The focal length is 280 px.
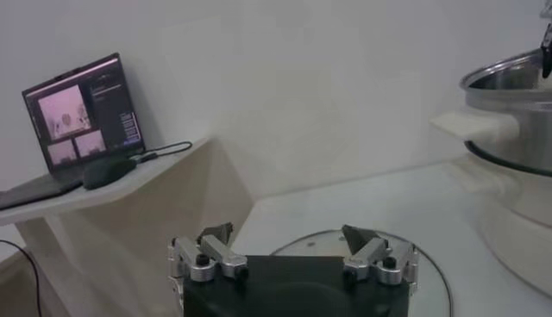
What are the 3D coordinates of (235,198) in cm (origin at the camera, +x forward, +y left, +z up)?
(77.7, 11.5, -10.6)

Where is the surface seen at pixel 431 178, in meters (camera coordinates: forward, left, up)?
(0.575, -0.315, -0.038)

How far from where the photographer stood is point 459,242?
0.396m

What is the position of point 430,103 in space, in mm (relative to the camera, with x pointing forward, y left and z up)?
(599, -327, 119)

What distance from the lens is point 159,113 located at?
29.31 inches

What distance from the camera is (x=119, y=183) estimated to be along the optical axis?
47.3 cm

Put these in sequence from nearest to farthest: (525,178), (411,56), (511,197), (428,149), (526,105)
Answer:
(526,105)
(525,178)
(511,197)
(411,56)
(428,149)

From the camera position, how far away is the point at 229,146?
732 millimetres

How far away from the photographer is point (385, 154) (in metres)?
0.652

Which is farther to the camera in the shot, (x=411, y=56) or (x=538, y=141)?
(x=411, y=56)

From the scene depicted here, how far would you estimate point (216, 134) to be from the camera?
72.9 centimetres

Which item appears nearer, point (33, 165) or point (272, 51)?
point (272, 51)

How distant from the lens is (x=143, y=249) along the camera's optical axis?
90.3cm

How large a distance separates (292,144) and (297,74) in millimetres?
164

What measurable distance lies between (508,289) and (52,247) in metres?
1.022

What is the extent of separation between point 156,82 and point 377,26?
0.538 metres

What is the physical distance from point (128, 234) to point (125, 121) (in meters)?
0.384

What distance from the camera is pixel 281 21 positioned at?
0.613 m

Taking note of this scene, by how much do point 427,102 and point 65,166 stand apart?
0.965 m

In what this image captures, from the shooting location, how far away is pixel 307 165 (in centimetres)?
70.2

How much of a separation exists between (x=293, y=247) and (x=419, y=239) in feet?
0.656

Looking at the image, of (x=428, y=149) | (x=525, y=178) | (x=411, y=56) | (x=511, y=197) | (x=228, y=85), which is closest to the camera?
(x=525, y=178)

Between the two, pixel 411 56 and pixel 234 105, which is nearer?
pixel 411 56
